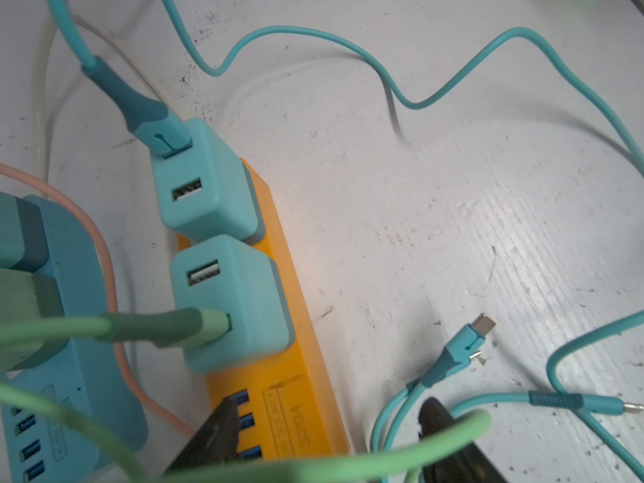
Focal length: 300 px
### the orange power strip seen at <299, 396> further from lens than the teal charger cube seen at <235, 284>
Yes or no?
yes

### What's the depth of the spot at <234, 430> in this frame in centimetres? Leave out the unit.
9.1

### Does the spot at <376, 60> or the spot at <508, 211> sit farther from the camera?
spot at <376, 60>

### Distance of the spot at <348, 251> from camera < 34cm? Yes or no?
yes

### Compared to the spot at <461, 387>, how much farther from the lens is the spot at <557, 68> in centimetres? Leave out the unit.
2.4

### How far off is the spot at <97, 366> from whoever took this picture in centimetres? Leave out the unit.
16.6

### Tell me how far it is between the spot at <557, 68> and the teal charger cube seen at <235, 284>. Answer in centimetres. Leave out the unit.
20.8

